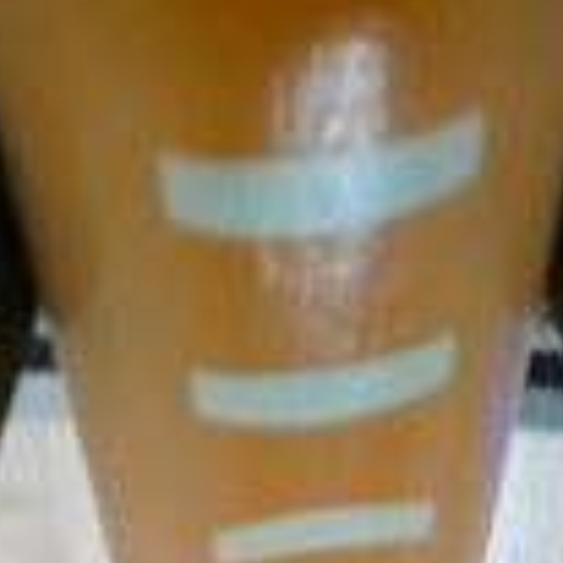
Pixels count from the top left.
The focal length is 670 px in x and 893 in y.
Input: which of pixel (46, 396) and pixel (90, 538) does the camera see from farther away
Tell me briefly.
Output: Looks like pixel (90, 538).
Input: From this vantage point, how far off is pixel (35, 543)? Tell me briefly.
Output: I'd say 35.5 centimeters.
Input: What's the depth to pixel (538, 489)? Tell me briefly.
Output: About 35.3 centimeters from the camera.
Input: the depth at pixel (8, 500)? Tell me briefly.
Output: That's 34.4 centimeters.
